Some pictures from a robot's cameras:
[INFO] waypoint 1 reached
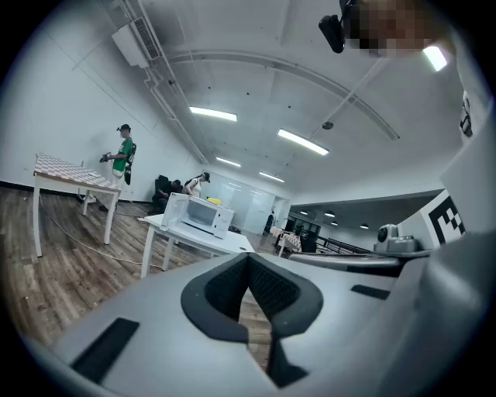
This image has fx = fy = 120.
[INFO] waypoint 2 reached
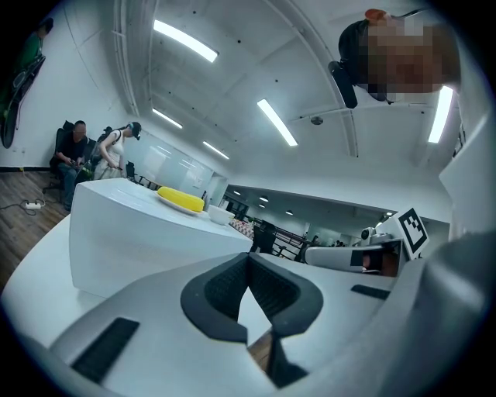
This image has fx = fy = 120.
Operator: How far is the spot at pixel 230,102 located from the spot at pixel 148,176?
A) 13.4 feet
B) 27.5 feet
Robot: A
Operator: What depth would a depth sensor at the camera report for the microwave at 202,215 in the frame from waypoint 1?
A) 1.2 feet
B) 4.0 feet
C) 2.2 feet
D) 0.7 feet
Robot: B
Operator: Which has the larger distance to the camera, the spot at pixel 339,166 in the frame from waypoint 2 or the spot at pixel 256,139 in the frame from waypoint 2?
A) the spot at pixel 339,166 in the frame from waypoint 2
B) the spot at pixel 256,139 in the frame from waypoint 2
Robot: B
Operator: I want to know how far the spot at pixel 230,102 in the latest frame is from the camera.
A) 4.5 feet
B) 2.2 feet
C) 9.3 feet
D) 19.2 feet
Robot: C
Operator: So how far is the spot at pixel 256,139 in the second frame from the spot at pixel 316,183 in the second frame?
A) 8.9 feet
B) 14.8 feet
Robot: A
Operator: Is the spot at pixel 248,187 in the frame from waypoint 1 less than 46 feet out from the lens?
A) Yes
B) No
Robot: A
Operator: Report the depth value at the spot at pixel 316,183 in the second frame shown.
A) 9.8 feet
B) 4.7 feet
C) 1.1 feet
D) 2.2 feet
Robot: A
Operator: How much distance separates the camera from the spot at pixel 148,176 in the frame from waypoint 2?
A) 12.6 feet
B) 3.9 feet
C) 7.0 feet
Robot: A
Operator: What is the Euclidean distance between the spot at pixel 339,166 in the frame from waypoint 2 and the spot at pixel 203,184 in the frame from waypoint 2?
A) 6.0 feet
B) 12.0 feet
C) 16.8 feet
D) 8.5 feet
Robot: C
